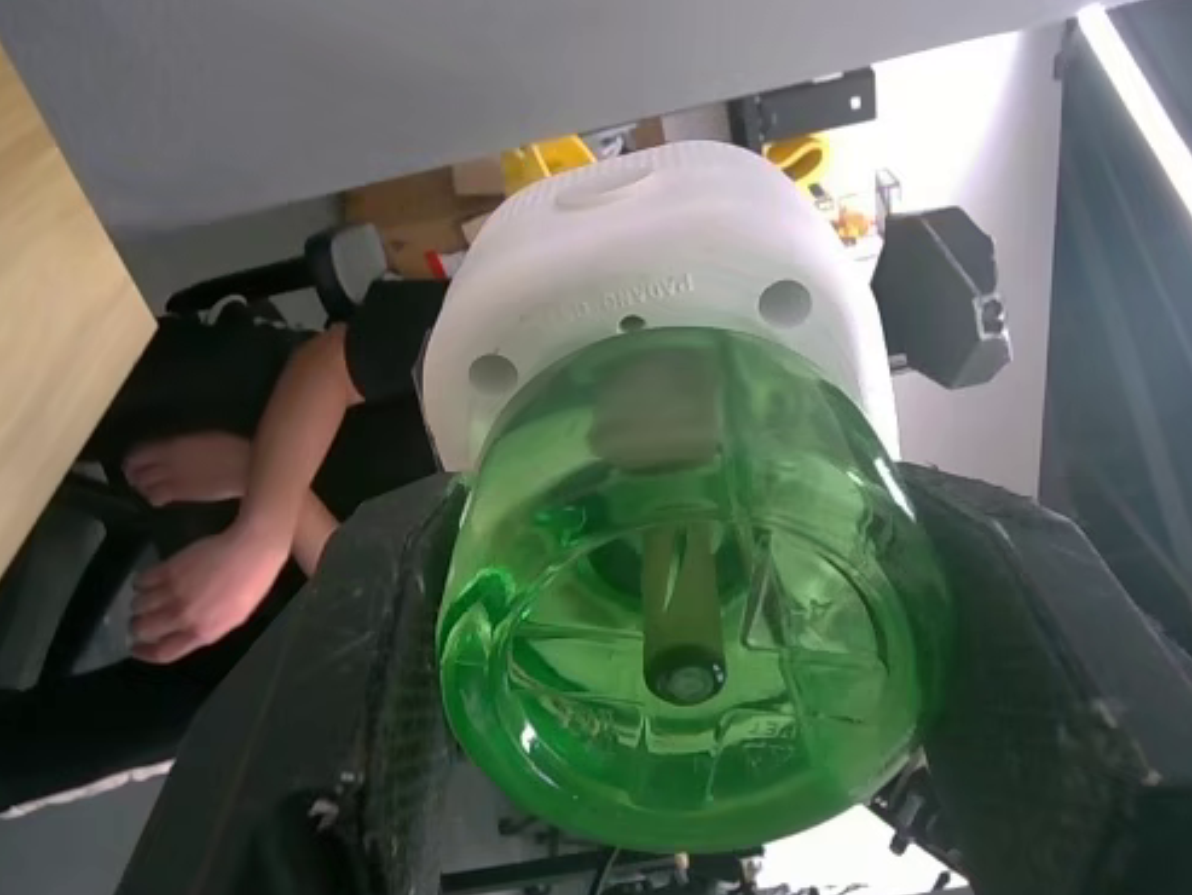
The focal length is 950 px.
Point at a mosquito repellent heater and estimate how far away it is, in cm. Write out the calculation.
Location: (656, 284)
Edge pixels: (580, 169), (743, 846)
Size in pixels = √((743 - 580)² + (846 - 169)²) = 696 px
True size ≈ 7.7 cm
Distance from the camera = focal length · true size / size in pixels = 950 · 7.7 / 696 = 10.5 cm
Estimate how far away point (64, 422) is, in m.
0.39
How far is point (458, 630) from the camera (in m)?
0.08
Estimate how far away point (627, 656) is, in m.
0.08
